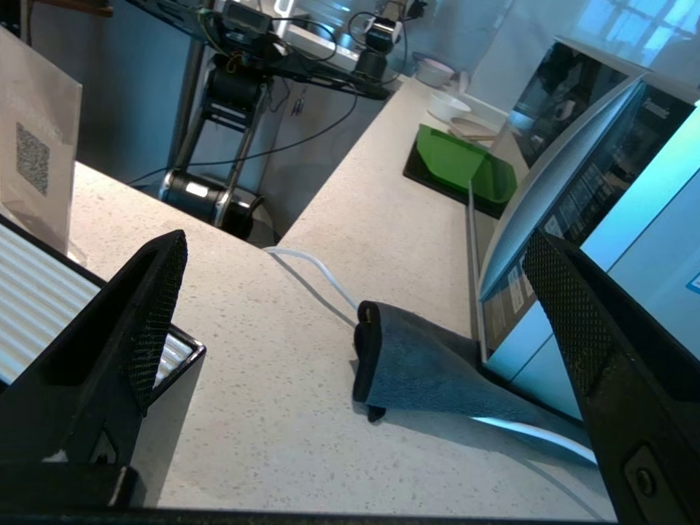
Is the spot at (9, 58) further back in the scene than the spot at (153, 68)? No.
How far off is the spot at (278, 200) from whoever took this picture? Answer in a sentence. The camera depth at the spot at (278, 200) is 62.7 inches.
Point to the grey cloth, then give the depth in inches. (429, 364), 14.9 inches
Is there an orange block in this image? No.
